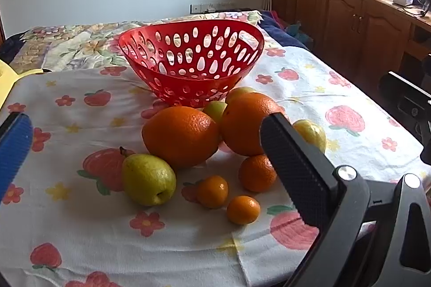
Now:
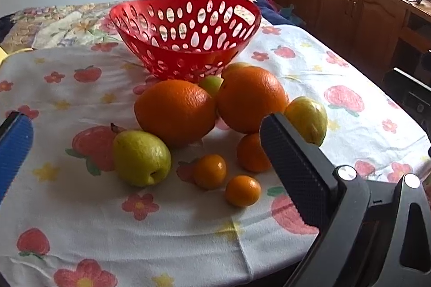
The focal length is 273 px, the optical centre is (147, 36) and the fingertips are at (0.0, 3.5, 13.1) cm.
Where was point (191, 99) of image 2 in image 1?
[195, 125]
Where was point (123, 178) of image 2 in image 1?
[131, 197]
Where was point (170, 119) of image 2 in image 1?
[175, 144]
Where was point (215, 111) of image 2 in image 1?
[219, 136]
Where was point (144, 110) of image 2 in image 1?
[151, 135]
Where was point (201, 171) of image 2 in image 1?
[204, 192]
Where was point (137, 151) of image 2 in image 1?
[144, 173]
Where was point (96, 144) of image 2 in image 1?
[106, 166]
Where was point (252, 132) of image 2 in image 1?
[254, 155]
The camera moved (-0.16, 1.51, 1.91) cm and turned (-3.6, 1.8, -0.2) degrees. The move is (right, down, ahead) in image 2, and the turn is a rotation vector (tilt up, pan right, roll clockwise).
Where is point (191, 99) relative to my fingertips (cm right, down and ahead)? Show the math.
Same point in image 1: (195, 125)
Lens distortion: small
Without the rotation = (195, 125) rotated by (3.6, -1.8, 0.2) degrees = (185, 106)
Parallax in y = 106 - 99 = 7 px, too small to triangulate
Depth by eye ~ 28.1 cm
Right of the camera = (x - centre x) * depth / focal length = (191 - 147) * 28.1 / 273 = 4.5 cm
Down from the camera = (y - centre y) * depth / focal length = (99 - 36) * 28.1 / 273 = 6.5 cm
From the fingertips = (right, down, depth) - fingertips = (4.5, 6.5, 28.1) - (0.0, 3.5, 13.1) = (4.5, 3.0, 15.0) cm
If I closed now, would that point be between the fingertips? no
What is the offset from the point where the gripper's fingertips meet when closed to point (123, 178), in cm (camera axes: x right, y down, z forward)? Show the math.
Same point in image 1: (131, 197)
Lens distortion: too large to triangulate
Depth by eye ~ 24.6 cm
Right of the camera ~ -2.4 cm
Down from the camera ~ 14.2 cm
From the fingertips = (right, down, depth) - fingertips = (-2.4, 14.2, 24.6) - (0.0, 3.5, 13.1) = (-2.4, 10.7, 11.5) cm
If I closed now, would that point be between the fingertips? no
